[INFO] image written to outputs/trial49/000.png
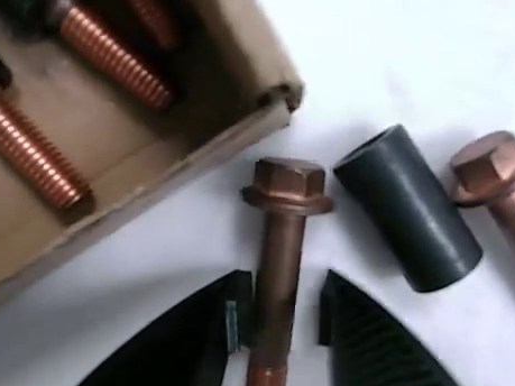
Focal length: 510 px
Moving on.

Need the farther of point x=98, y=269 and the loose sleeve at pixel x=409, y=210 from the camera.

point x=98, y=269

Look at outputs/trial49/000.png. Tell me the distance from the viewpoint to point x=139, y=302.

127mm

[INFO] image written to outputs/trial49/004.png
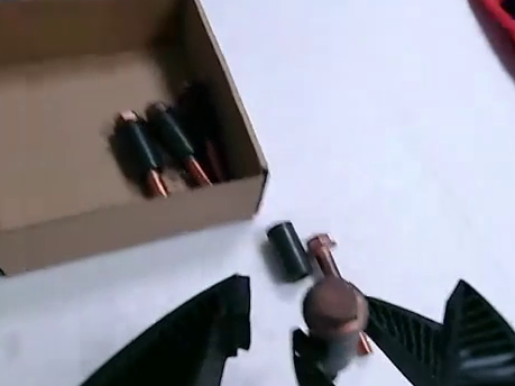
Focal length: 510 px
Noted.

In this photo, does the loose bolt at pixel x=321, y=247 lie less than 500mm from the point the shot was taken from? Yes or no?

yes

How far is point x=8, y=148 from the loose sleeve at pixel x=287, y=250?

183mm

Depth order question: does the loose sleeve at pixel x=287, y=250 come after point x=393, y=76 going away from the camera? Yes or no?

no

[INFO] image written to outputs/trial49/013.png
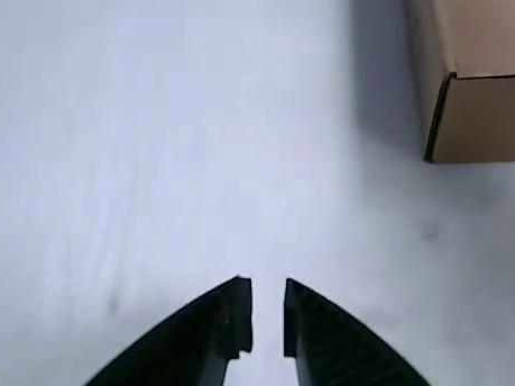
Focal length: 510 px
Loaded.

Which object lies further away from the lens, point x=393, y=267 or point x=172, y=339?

point x=393, y=267

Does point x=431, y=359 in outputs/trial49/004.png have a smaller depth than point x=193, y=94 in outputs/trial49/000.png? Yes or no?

no

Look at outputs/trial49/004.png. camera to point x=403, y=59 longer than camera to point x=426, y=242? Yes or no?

yes

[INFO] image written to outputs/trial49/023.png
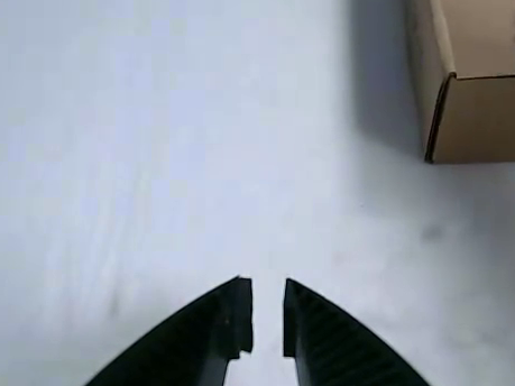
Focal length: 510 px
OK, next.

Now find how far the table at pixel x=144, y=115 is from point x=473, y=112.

153mm

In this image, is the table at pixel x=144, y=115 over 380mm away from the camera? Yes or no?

no

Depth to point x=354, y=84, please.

247mm

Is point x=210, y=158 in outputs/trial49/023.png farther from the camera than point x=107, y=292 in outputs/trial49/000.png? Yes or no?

yes

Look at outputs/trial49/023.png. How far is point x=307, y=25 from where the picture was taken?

278mm

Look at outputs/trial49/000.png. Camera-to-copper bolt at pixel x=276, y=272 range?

117mm

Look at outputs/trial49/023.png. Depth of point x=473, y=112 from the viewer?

185mm

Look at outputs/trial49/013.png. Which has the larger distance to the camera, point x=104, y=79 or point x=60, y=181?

point x=104, y=79

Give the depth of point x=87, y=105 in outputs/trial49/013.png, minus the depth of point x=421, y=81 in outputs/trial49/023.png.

45mm

